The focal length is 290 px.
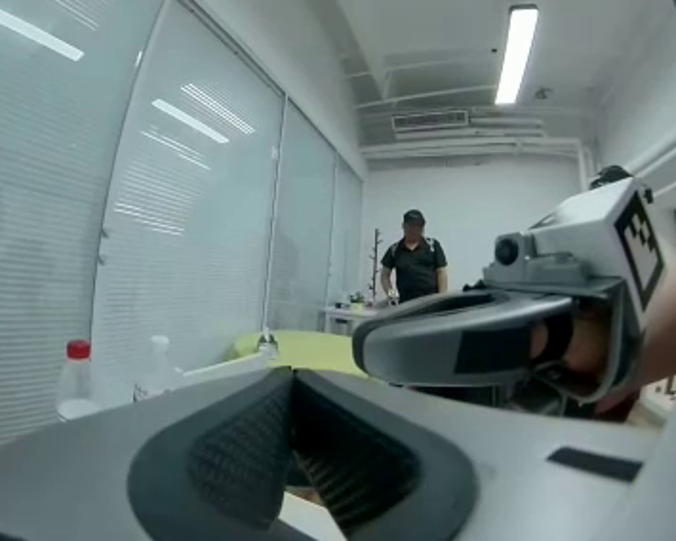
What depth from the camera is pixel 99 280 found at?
31.59 inches

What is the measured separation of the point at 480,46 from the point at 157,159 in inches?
121.86

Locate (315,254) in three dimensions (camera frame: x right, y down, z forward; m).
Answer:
(-0.196, -0.138, 2.489)

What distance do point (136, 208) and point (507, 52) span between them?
8.712 feet

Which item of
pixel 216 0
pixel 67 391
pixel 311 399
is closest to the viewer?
pixel 311 399

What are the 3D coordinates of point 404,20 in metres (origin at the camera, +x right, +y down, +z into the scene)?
(0.702, -2.238, 2.050)

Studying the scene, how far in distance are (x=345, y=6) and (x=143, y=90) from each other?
2.085m

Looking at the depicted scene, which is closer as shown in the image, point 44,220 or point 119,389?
point 44,220

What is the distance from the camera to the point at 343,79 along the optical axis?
2.858 m

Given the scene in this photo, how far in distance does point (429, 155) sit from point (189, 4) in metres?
3.224

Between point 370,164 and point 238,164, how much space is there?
9.187ft

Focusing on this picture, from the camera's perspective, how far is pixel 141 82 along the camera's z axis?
31.96 inches

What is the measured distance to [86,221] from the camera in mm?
736

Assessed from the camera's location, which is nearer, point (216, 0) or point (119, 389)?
point (119, 389)

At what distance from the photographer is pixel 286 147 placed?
1.911 m

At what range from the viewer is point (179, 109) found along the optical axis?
1021 mm

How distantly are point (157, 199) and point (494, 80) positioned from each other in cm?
360.6

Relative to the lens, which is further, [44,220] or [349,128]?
[349,128]

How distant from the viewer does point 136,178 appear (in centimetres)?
88.7

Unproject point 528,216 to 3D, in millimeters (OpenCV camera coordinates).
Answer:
(2365, -600, 3274)

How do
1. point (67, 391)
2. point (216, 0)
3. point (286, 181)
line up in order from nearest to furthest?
point (67, 391) < point (216, 0) < point (286, 181)

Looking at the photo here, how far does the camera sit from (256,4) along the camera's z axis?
1.363m

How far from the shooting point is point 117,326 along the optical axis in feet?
2.888
